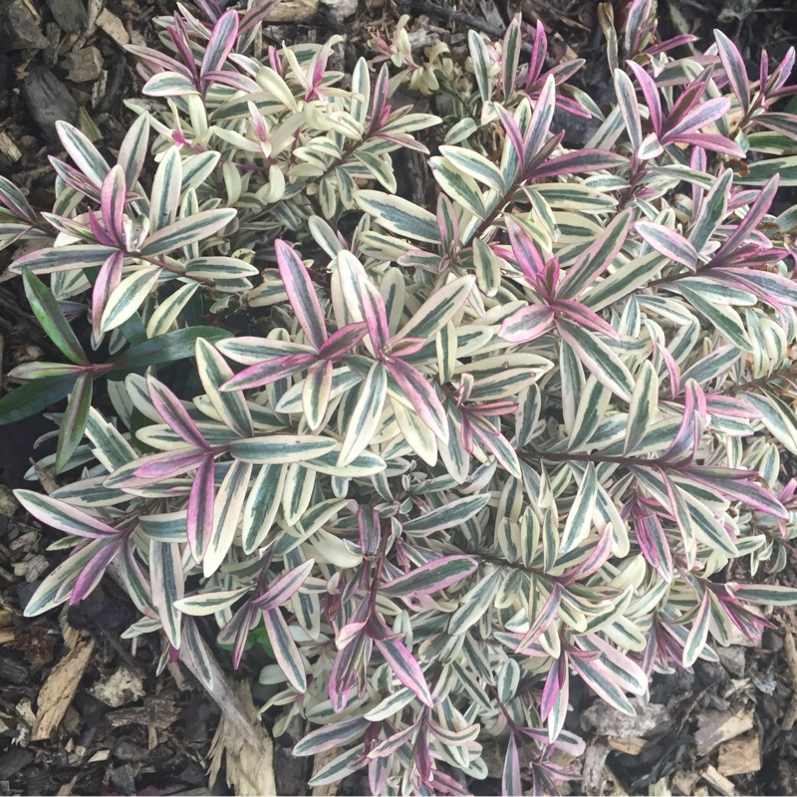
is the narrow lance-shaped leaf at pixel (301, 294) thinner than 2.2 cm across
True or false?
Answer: True
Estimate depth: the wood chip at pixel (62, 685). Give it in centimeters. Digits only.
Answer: 47.4
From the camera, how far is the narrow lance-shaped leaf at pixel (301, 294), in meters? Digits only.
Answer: 0.337
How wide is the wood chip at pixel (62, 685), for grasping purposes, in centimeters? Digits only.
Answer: 1.5
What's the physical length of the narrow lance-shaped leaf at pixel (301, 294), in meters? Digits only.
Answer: 0.039
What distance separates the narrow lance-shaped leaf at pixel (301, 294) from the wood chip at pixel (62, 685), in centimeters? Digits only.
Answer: 25.7
